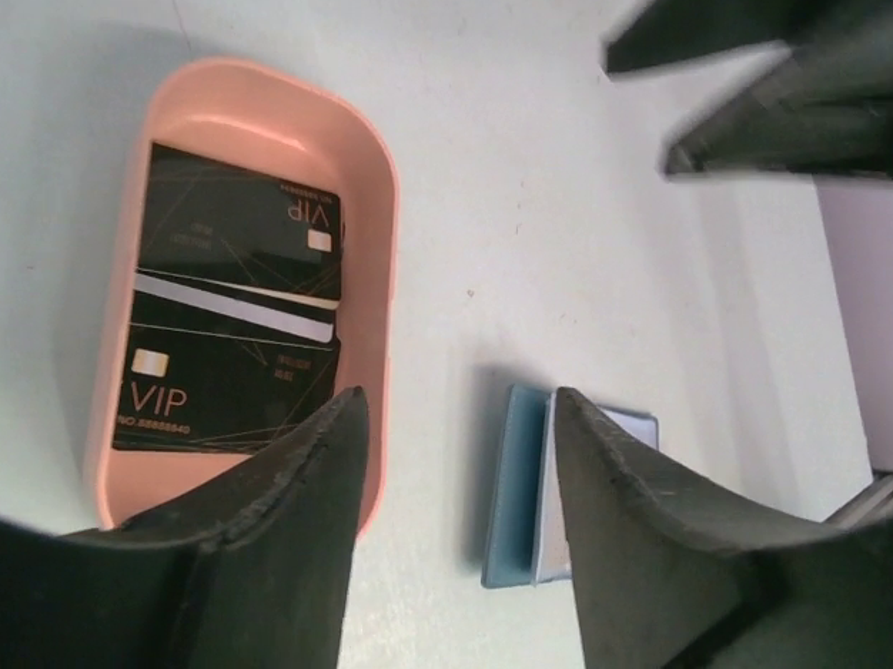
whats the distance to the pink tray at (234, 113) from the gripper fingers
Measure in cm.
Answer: Approx. 18.0 cm.
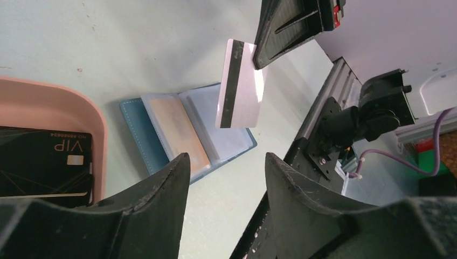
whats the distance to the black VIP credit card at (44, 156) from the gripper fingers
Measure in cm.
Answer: Approx. 14.7 cm.
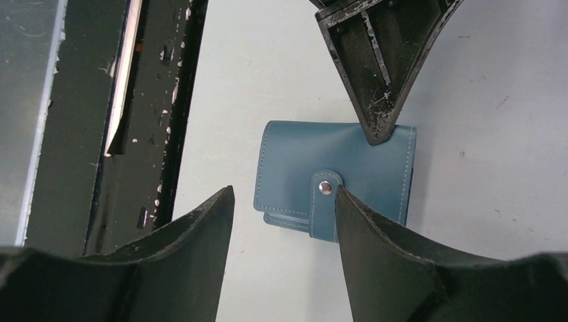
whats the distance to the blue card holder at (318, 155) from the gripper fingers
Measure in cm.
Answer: Approx. 5.9 cm.
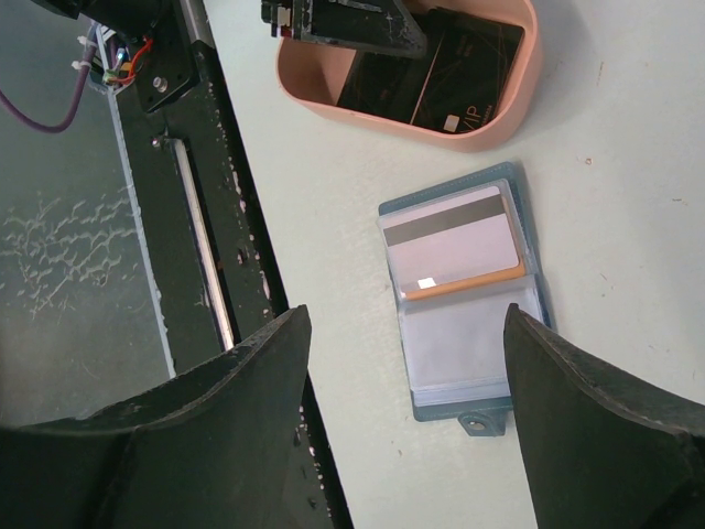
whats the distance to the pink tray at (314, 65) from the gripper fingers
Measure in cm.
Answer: Approx. 30.2 cm.
